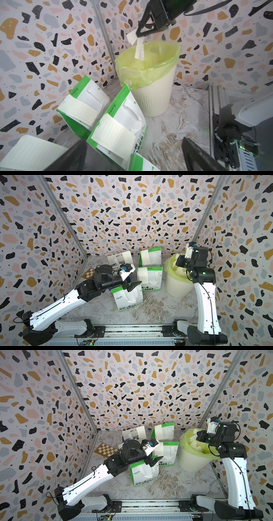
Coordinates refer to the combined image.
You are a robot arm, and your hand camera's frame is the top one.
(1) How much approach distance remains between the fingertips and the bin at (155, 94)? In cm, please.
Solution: 29.3
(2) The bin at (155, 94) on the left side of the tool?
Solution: no
